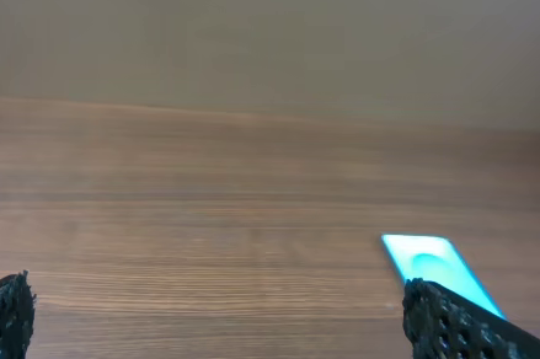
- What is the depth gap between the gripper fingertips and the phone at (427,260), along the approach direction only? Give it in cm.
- 22.0 centimeters
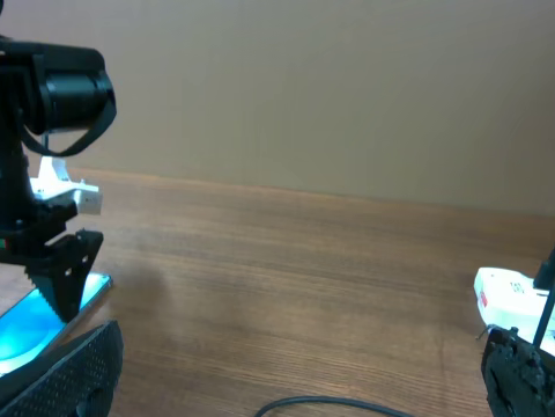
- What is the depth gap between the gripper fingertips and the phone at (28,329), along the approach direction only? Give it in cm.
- 17.9 centimeters
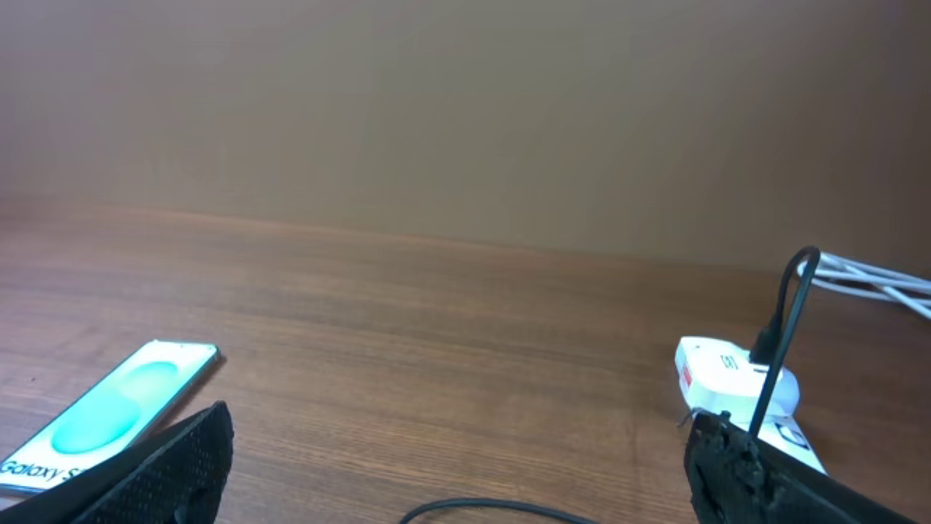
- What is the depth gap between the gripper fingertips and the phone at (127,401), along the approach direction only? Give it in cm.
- 19.4 centimeters
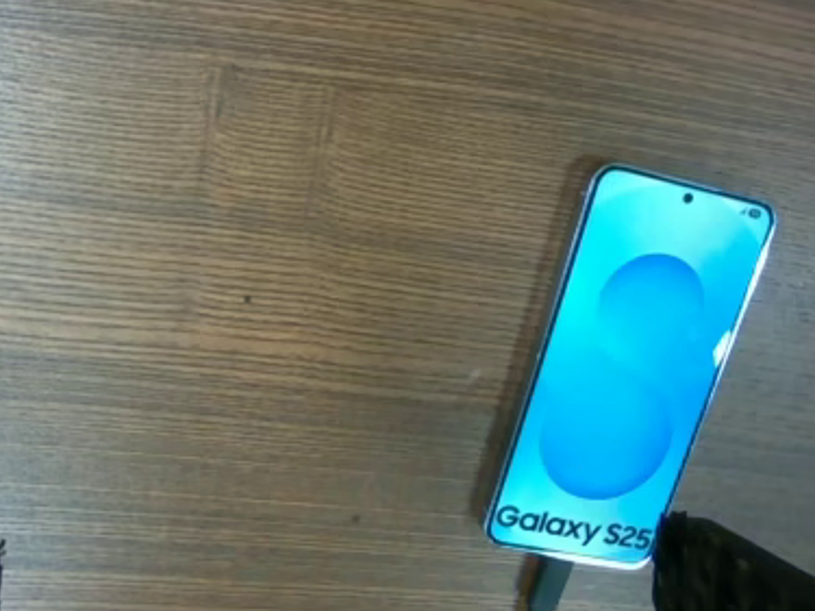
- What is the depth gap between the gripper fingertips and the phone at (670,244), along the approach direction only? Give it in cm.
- 15.7 centimeters
